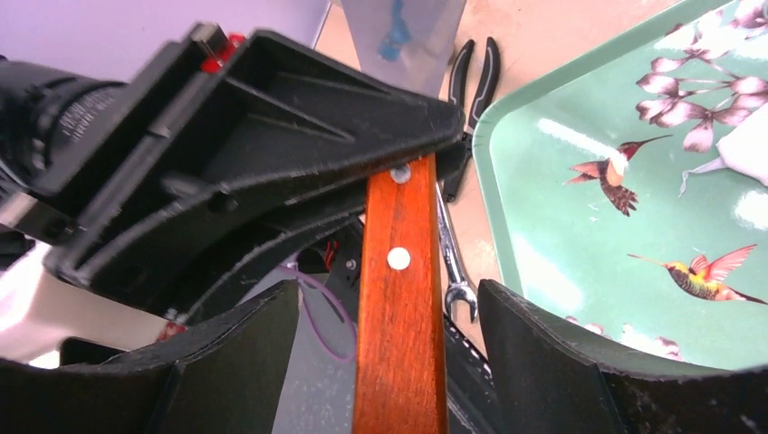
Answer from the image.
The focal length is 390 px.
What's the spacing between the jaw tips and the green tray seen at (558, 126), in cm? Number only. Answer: 28.5
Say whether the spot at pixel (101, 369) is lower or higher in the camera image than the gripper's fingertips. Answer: lower
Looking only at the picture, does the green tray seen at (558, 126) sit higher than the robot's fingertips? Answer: yes
